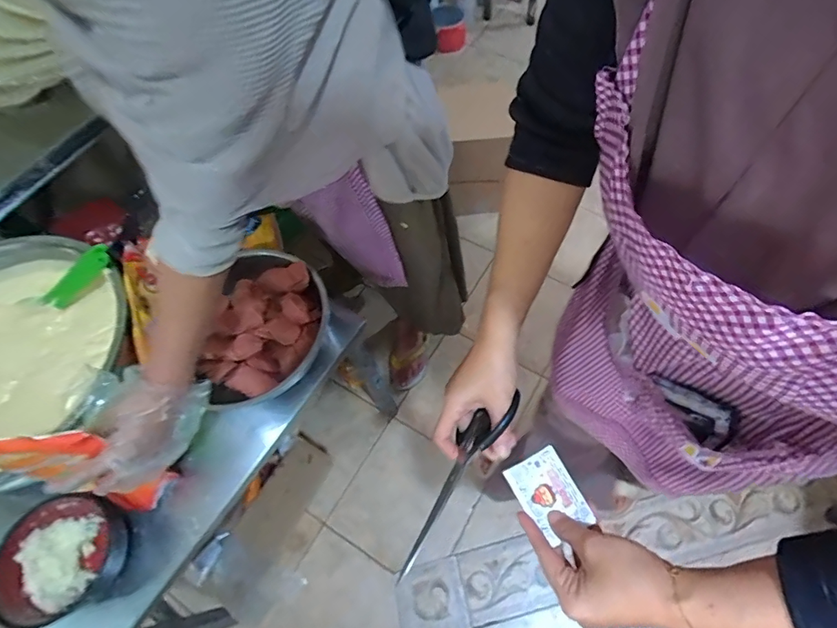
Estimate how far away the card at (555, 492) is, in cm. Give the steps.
Opposite edges: (511, 466), (570, 561)
True size ≈ 10.4 cm
Size in the image = √((570 − 511)² + (561 − 466)²) = 112 px
Focal length ≈ 460 px
Distance = focal length × true size ÷ size in the image = 460 × 10.4 ÷ 112 = 42.7 cm
